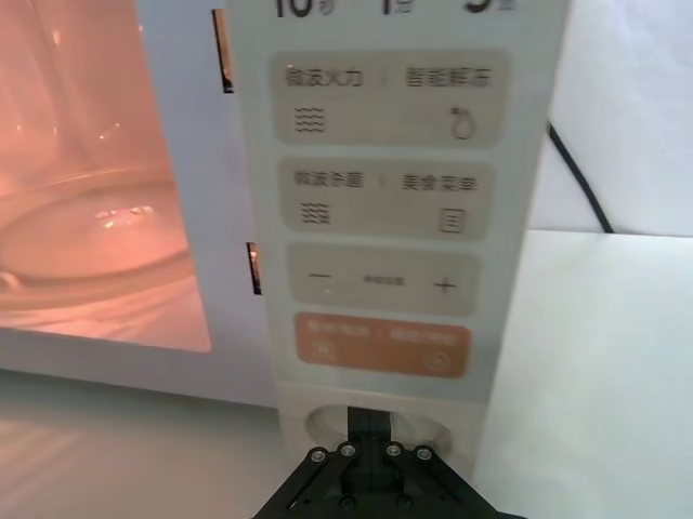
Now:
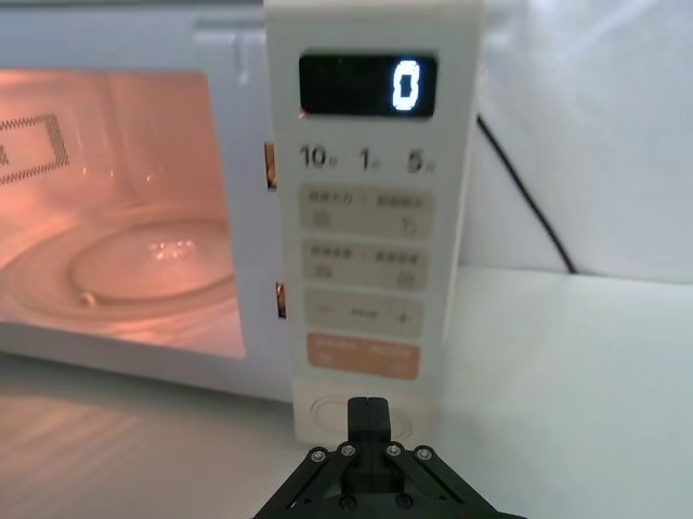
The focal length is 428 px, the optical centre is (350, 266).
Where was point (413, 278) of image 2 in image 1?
[464, 217]
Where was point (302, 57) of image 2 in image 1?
out of view
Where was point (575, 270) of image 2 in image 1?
[611, 229]
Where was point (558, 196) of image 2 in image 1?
[594, 138]
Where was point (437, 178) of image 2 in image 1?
[520, 24]
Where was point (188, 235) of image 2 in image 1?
[148, 199]
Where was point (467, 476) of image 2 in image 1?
[522, 499]
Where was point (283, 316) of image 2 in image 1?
[258, 292]
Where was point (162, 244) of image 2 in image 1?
[114, 211]
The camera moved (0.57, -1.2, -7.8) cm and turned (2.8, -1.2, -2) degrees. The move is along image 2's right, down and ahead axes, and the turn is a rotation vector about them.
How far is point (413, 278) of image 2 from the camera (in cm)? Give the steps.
Same point in image 1: (464, 217)
Lens distortion: small
Without the rotation = (464, 217) rotated by (-2.8, 1.2, 2) degrees = (474, 242)
Disparity in x = 474 - 413 = 61 px
Pixels from centre = 474 - 350 = 124 px
Depth = (focal length * move right - pixels from centre * move ahead) / disparity = (428 * 0.57 - 124 * (-7.8)) / 61 = (243.96 - (-967.2)) / 61 = 1211.16 / 61 = 19.9 cm
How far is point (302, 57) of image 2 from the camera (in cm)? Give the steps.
Same point in image 1: out of view, so can't triangulate
Depth ≈ 16.3 cm
